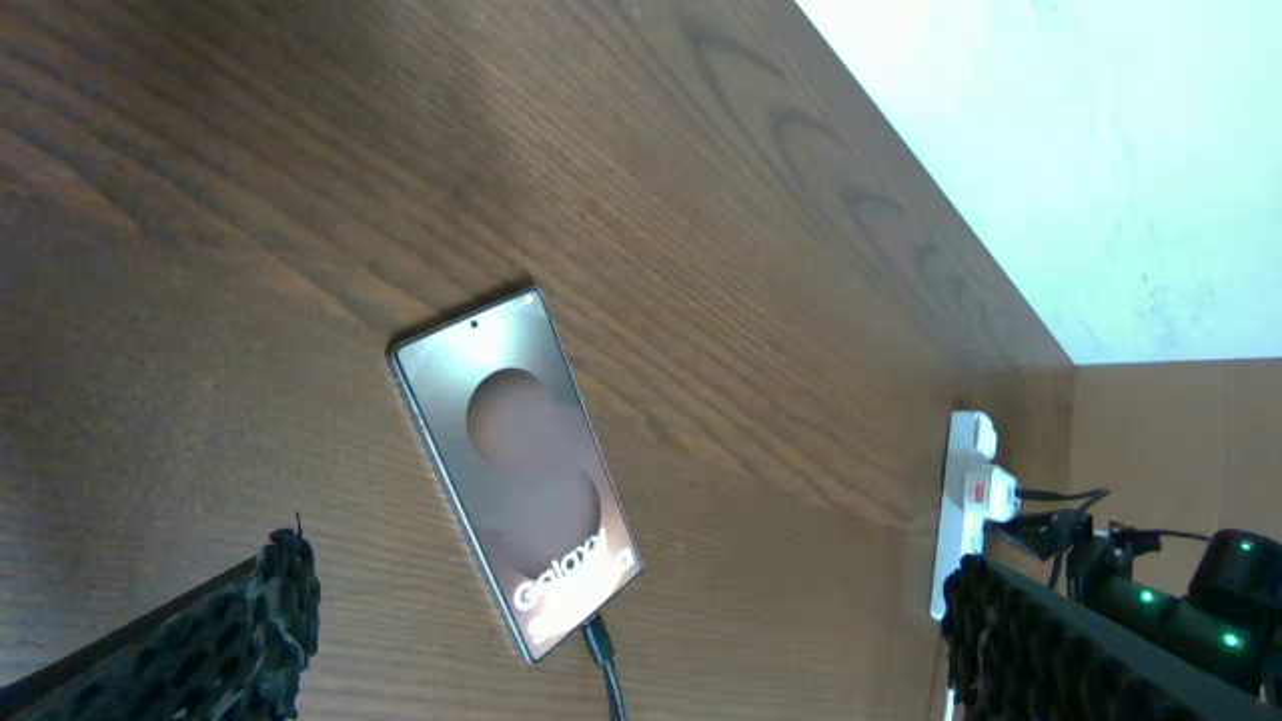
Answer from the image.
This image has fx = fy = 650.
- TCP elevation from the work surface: 19.4 centimeters
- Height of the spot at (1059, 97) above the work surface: 12.7 centimeters
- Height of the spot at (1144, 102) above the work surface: 17.7 centimeters
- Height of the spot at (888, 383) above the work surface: 0.0 centimeters
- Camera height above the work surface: 26.5 centimeters
